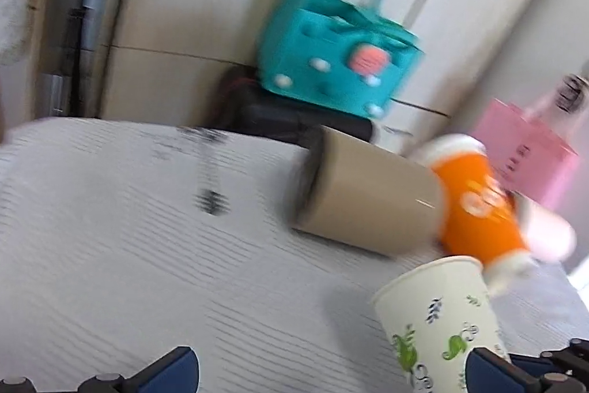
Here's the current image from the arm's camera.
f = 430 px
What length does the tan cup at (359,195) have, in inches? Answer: approx. 4.5 inches
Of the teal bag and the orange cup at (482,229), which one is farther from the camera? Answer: the teal bag
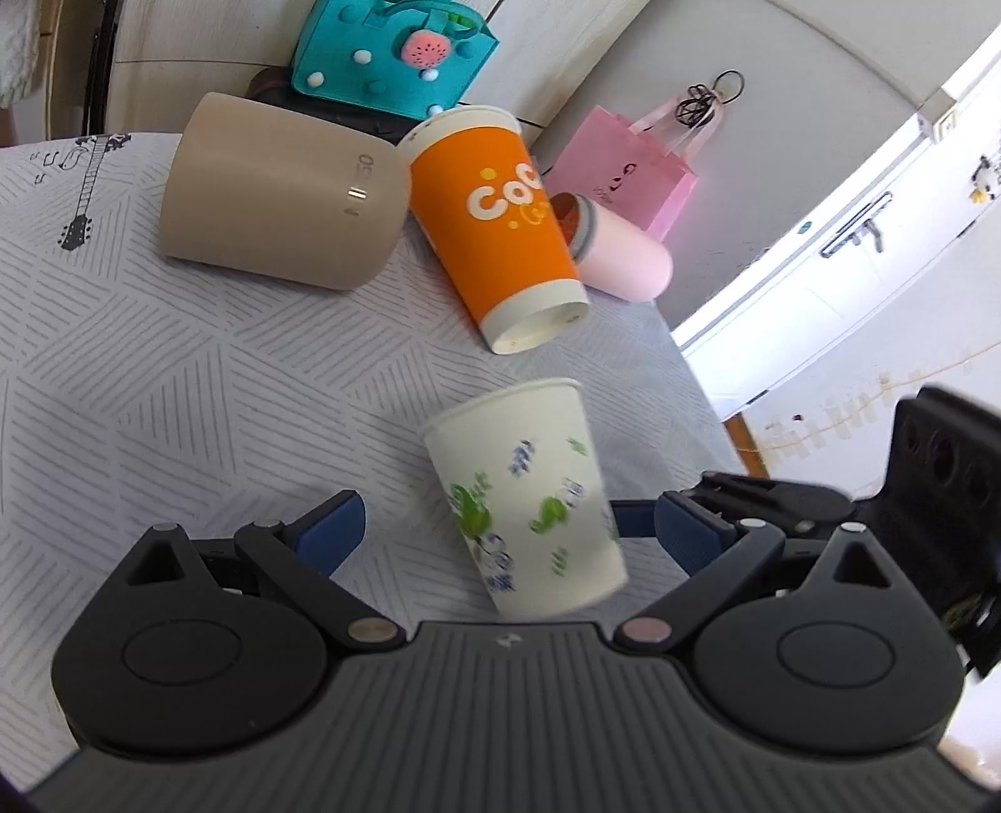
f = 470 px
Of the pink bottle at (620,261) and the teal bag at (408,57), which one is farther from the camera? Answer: the teal bag
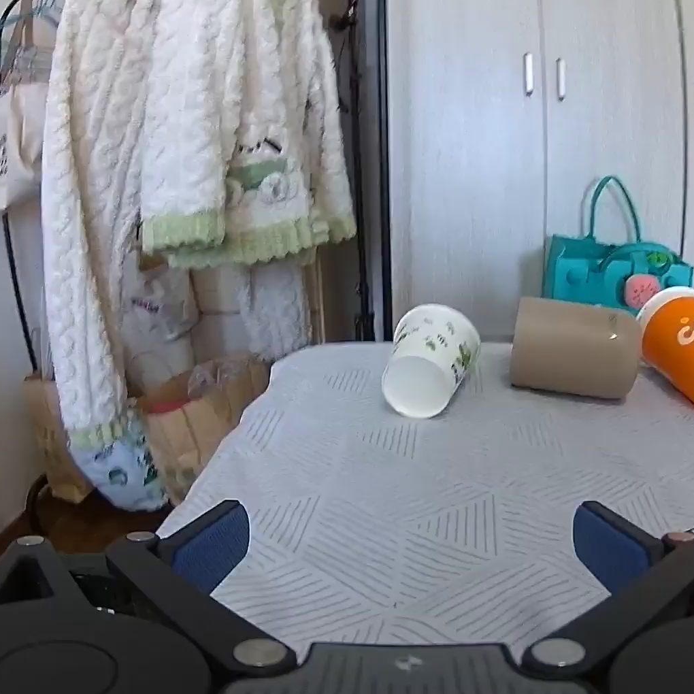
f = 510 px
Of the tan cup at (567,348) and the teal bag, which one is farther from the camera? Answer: the teal bag
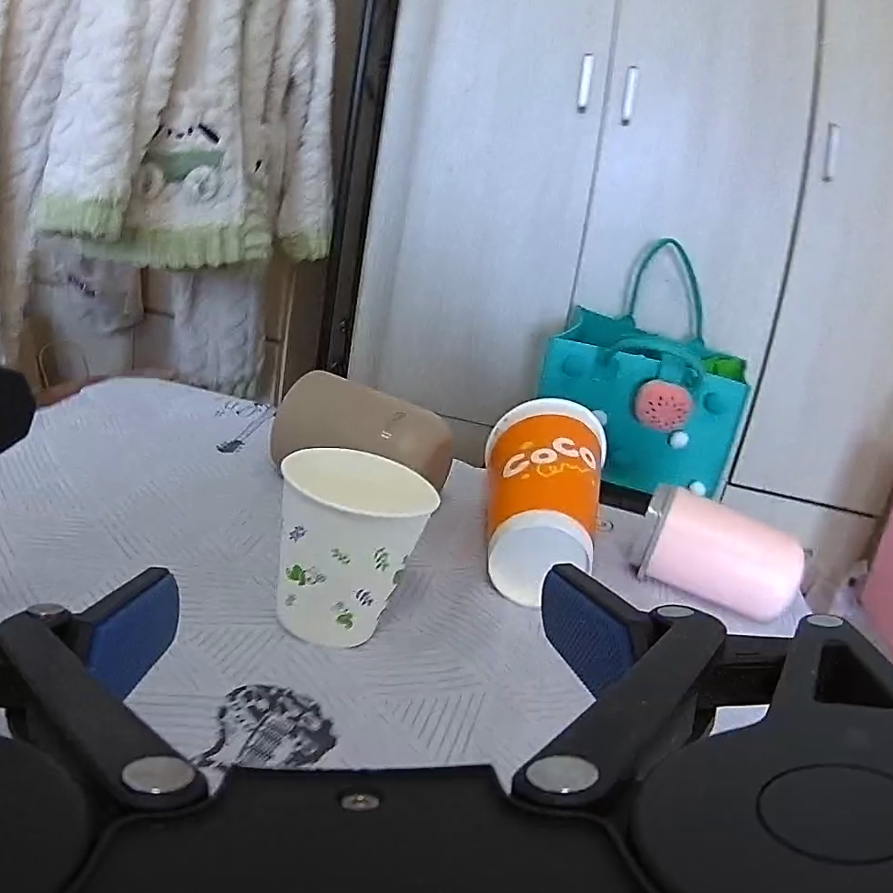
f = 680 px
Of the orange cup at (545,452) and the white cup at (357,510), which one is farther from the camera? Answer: the orange cup
